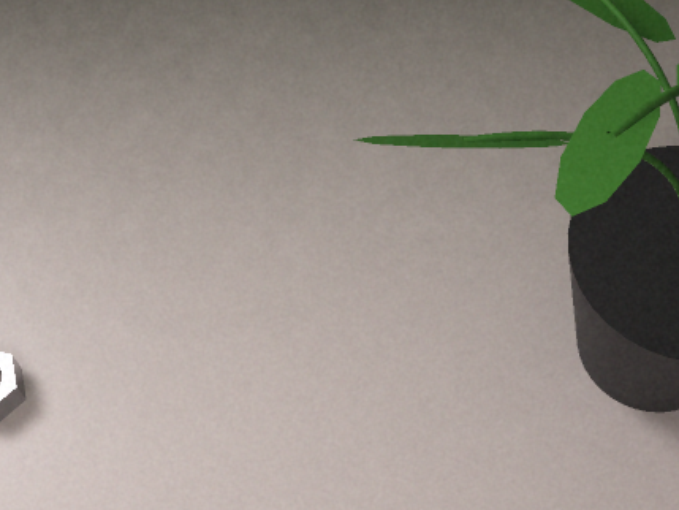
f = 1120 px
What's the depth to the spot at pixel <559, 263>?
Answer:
73.8 cm.
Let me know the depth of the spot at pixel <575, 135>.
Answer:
37.8 cm.
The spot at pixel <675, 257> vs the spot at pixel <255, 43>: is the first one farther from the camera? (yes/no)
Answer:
No.
